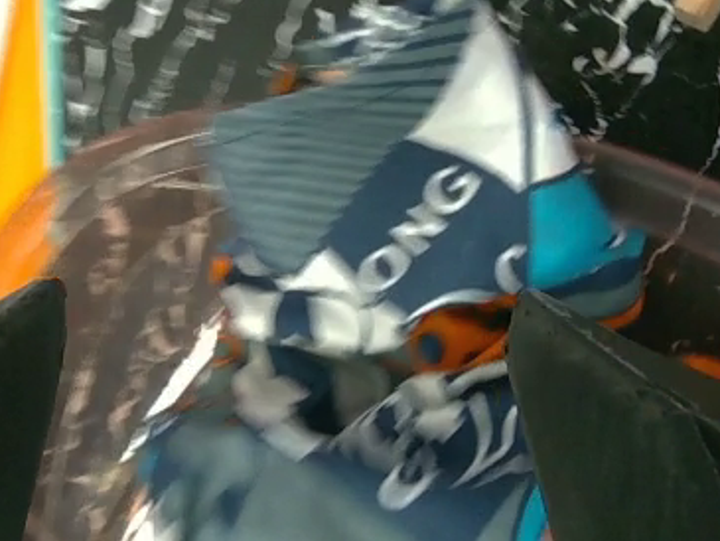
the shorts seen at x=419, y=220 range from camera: 230 millimeters
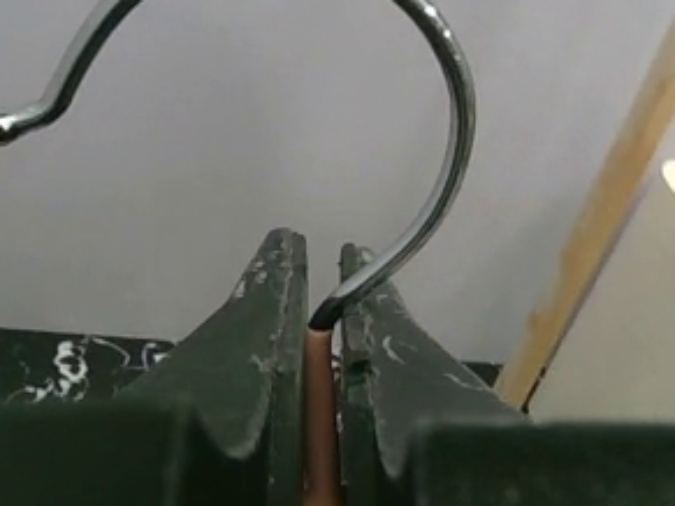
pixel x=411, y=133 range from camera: 700 millimeters
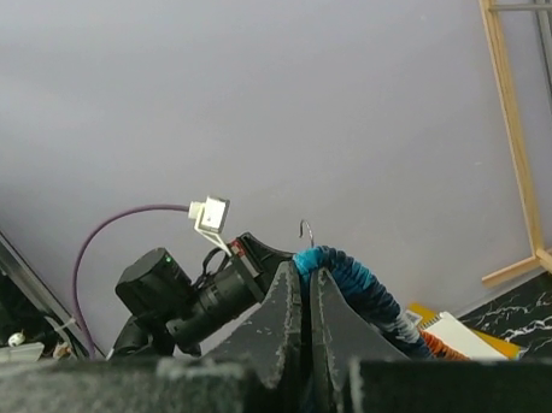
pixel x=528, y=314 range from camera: 887 millimeters
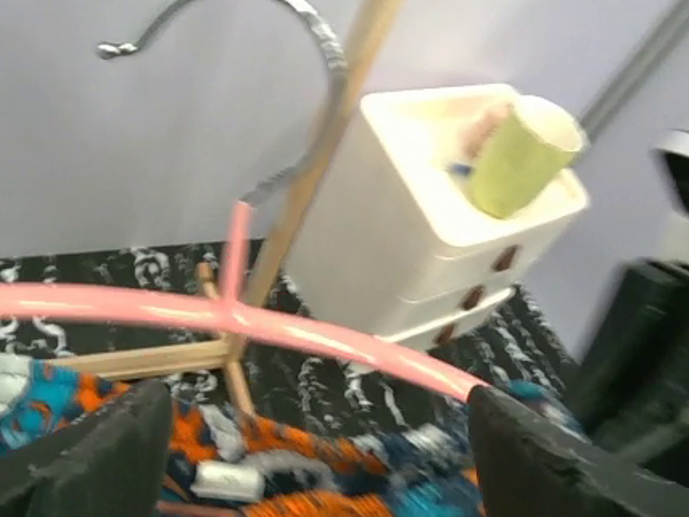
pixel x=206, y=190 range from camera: 772 millimeters
